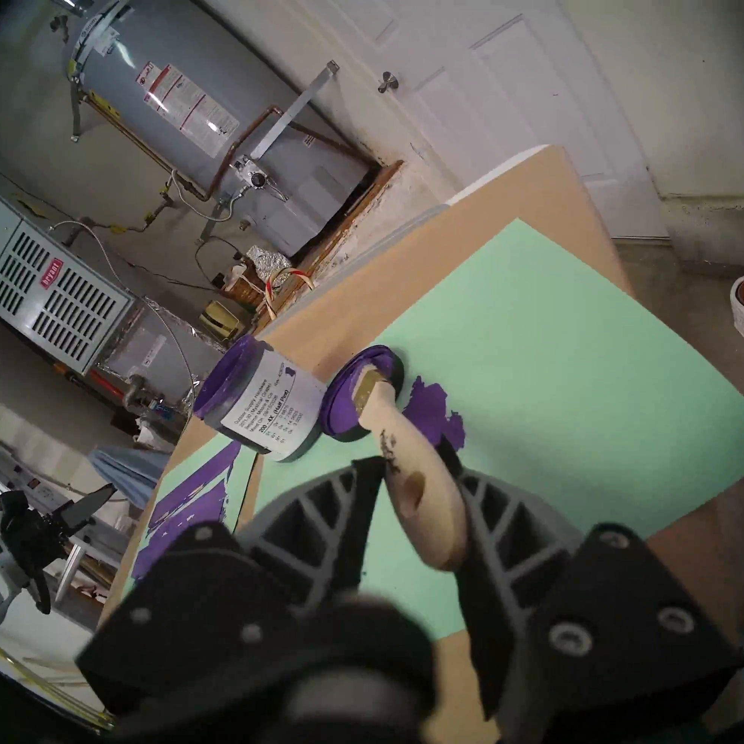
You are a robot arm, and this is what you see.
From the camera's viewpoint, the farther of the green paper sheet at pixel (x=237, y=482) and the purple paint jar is the green paper sheet.
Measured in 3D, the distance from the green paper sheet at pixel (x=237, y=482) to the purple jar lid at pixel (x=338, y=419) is 14 cm.
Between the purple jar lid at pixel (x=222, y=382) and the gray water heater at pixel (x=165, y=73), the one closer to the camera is the purple jar lid.
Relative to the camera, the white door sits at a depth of 98 cm.
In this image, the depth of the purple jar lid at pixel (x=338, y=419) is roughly 25 cm.
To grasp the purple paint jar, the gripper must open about 7 cm.
